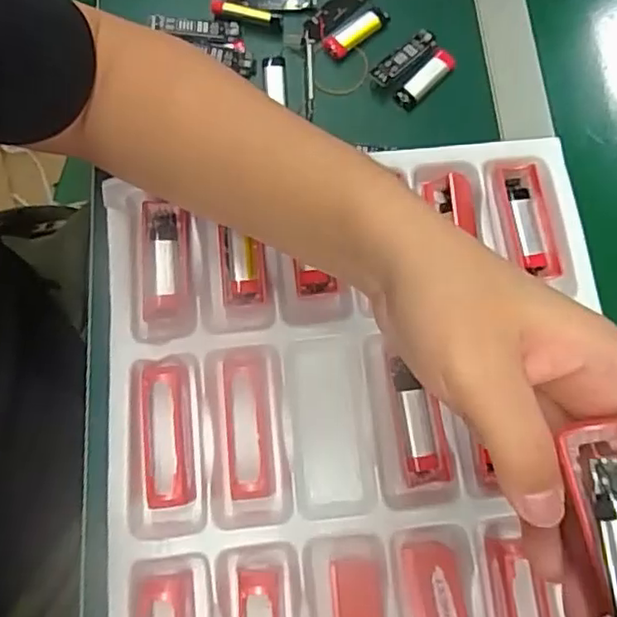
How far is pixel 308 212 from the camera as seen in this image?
0.945ft

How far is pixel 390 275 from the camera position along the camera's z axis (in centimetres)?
26.1

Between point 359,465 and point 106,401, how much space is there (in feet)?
0.522

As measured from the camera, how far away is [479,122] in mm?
472

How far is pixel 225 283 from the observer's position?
0.408 meters

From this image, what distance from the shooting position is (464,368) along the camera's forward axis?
229 mm

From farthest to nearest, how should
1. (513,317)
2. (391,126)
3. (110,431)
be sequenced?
1. (391,126)
2. (110,431)
3. (513,317)

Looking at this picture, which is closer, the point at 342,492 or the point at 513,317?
the point at 513,317

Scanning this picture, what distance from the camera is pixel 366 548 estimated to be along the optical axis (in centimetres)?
40.1

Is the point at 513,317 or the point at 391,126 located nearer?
the point at 513,317

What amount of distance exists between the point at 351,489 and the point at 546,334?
0.208m

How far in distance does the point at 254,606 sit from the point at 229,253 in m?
0.211

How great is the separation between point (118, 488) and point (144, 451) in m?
0.024

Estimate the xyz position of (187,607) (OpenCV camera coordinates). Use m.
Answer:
(-0.069, 0.165, 0.386)

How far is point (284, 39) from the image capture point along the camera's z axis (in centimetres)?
45.3

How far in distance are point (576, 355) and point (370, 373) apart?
0.184m

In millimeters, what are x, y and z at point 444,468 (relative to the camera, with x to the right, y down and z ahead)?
(81, 90, 394)

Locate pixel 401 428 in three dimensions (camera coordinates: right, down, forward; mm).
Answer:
(57, 69, 402)

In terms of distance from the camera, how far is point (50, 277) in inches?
20.69

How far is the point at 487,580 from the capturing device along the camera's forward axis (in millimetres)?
394

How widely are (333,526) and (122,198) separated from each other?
0.794 feet

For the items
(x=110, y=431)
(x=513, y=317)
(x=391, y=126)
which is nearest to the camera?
(x=513, y=317)
